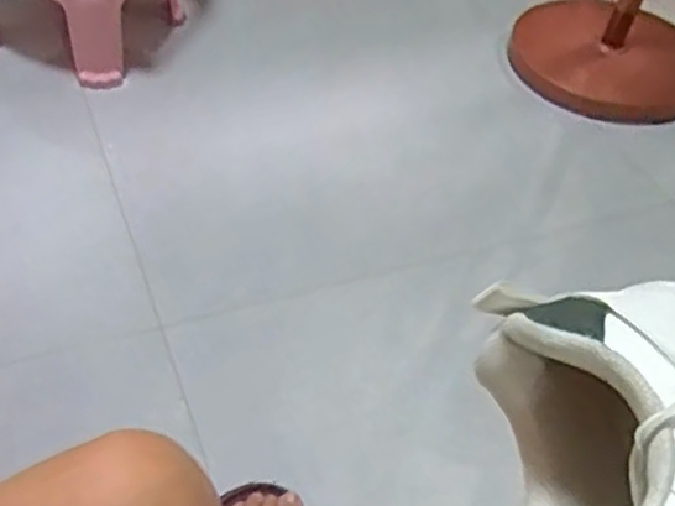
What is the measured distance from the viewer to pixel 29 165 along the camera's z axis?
46.99 inches

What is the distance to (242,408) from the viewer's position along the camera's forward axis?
934 mm

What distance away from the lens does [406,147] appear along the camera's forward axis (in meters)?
1.345

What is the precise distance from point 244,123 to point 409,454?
0.649m

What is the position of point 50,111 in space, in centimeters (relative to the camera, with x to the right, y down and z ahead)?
(-48.0, -23.2, 128.2)

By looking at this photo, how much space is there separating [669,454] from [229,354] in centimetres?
74.4

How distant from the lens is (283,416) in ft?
3.086

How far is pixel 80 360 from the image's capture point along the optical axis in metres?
0.934

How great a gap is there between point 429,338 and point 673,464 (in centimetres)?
73.9

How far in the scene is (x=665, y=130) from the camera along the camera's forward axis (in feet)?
4.808

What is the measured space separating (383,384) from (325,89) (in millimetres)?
651

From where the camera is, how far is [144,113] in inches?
51.08

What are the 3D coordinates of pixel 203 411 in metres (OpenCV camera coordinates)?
(-0.162, 0.188, 0.921)

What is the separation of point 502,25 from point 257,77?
0.576m

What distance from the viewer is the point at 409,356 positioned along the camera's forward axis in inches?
39.03

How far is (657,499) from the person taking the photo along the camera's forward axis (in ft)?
0.845

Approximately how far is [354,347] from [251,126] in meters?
0.484

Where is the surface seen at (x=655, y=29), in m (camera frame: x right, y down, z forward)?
(0.576, -0.409, 1.547)
